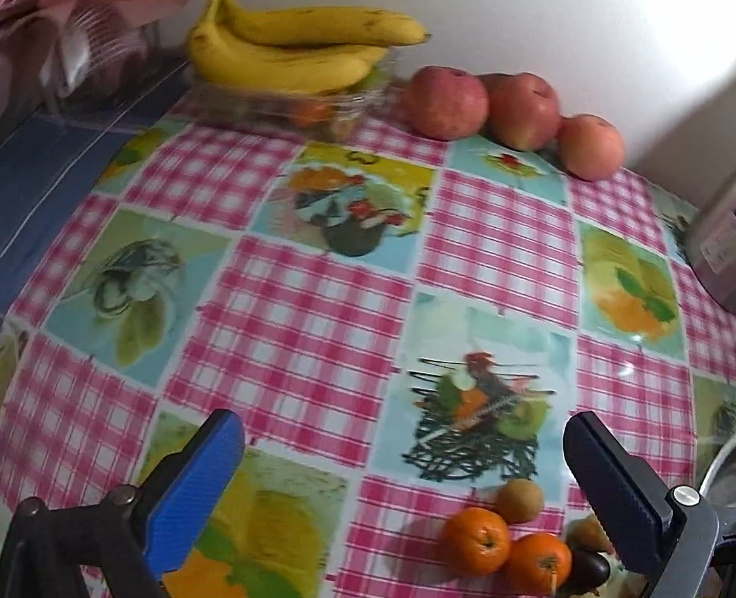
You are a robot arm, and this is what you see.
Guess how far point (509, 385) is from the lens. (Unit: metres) Looks like 0.225 metres.
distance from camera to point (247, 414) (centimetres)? 20.2 centimetres, roughly.
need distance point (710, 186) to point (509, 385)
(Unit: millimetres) Straight line: 416 millimetres.
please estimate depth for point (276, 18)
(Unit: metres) It's 0.272 metres away.
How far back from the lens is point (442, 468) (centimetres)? 19.7 centimetres.
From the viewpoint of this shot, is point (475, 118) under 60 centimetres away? Yes
